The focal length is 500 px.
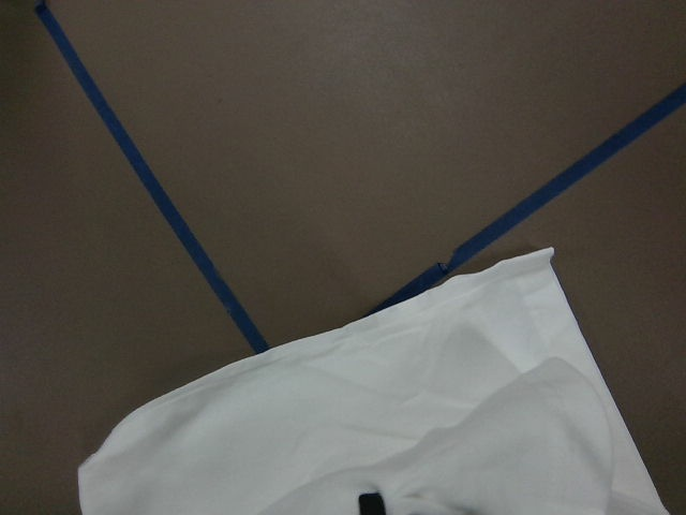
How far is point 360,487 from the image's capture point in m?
0.291

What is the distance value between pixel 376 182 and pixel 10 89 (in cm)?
29.2

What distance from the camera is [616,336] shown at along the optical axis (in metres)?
0.288

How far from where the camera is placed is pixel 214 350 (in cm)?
32.6

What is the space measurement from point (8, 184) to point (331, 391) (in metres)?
0.284

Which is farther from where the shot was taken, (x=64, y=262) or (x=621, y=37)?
(x=64, y=262)

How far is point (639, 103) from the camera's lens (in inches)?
11.89

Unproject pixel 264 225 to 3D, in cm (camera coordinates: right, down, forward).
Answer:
(-5.3, -2.0, 33.1)

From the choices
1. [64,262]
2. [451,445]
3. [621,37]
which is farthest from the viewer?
[64,262]

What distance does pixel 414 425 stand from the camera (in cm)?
29.7

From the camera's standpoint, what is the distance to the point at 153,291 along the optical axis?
0.338 metres

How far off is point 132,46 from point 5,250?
17.5 cm

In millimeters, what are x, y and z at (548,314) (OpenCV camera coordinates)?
(121, 35, 293)

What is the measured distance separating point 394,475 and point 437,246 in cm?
13.9

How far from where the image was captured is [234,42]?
350 mm

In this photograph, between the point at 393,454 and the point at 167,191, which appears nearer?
the point at 393,454

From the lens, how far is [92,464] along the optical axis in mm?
325

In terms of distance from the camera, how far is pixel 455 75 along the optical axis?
0.322m

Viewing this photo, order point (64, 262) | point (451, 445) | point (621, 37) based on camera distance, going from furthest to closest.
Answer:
1. point (64, 262)
2. point (621, 37)
3. point (451, 445)

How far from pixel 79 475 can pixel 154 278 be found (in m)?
0.138

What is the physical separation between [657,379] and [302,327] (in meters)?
0.210

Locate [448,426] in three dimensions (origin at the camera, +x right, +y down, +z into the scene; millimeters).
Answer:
(61, 101, 292)

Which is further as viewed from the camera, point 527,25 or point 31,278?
point 31,278
